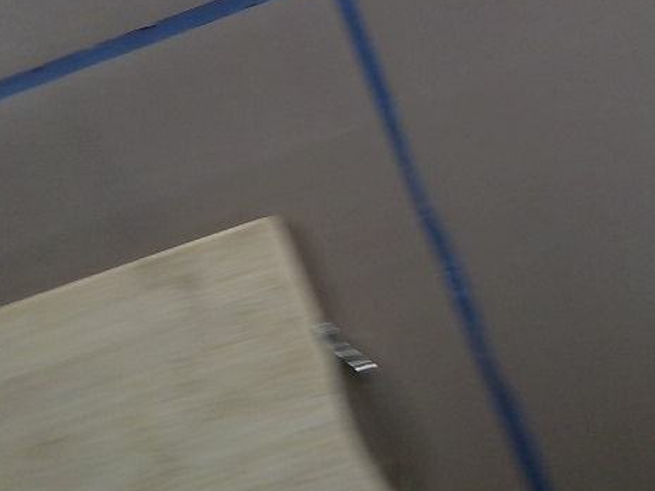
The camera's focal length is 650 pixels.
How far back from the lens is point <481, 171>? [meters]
approx. 0.336 metres

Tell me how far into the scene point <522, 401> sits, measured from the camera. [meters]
approx. 0.344 metres

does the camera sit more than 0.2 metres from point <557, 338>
yep

